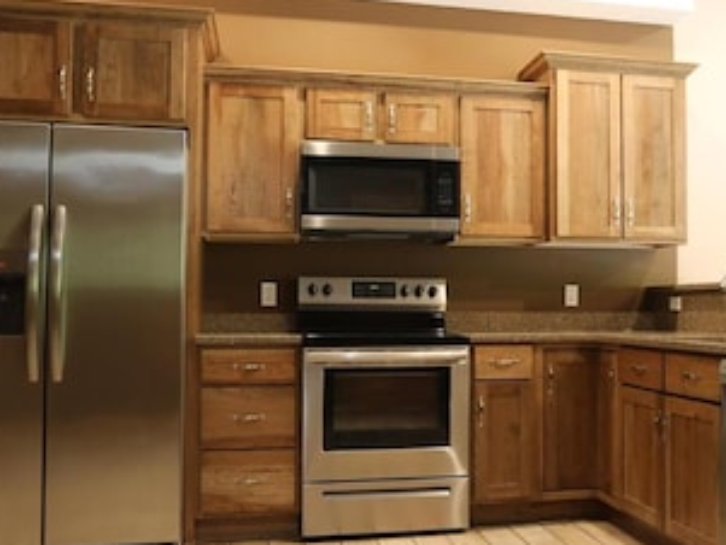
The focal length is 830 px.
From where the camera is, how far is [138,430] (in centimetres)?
353

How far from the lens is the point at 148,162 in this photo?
11.7 feet

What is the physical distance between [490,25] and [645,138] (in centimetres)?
110

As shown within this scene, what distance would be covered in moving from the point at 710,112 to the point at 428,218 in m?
1.97

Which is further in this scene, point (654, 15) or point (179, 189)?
point (654, 15)

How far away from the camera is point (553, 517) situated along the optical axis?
4.03 metres

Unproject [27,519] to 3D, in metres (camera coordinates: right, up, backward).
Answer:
(-1.28, -0.97, -3.50)

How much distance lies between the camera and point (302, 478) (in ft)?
12.5

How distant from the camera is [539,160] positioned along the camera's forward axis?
4.22 m

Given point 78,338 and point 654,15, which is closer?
point 78,338

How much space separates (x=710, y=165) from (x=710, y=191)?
16 centimetres

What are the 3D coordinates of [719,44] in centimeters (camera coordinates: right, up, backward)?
(214, 138, -471)

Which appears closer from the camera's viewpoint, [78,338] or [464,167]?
[78,338]

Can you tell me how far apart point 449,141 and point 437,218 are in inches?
16.2

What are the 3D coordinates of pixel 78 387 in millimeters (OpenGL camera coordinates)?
(-1100, -456, -3511)

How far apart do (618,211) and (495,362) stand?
3.45ft

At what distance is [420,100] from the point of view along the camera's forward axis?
4171mm

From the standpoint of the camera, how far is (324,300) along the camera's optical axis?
4288 millimetres

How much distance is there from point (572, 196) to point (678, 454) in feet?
5.04

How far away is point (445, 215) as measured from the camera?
13.4ft

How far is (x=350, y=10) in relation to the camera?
178 inches
